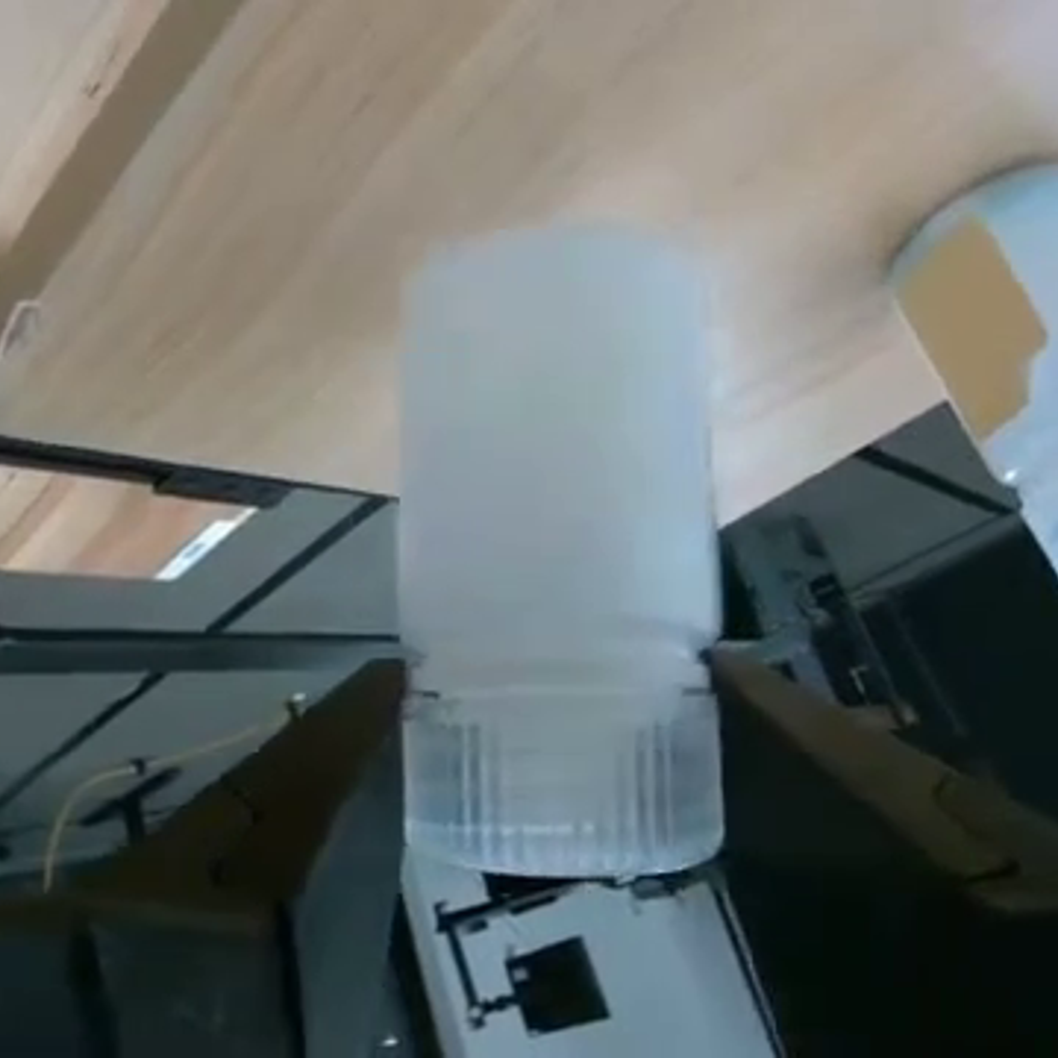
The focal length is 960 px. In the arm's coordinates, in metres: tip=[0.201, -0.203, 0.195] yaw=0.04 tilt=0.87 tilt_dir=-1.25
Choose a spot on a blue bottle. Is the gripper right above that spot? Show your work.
Blue bottle: pixel (562, 530)
Where the gripper would land: (398, 291)
Gap right in the image ≈ 0.005 m
Gap up in the image ≈ 0.016 m, ignoring height (the point only appears below the landing spot because of the viewpoint)
Image right, in the arm's axes = (cos(yaw), sin(yaw)) = (cos(0.04), sin(0.04)) = (0.999, 0.040)
Image up, in the arm's axes = (-sin(yaw), cos(yaw)) = (-0.040, 0.999)
Move = gap right × image right + gap up × image up = 0.005 × (0.999, 0.040) + 0.016 × (-0.040, 0.999) = (0.004, 0.016) m
New position = tip + move = (0.201, -0.203) + (0.004, 0.016) = (0.205, -0.187) m
Length of the move = √(0.004² + 0.016²) = 0.016 m
Lined up (within 0.02 m)? 0.016 < 0.02, so yes
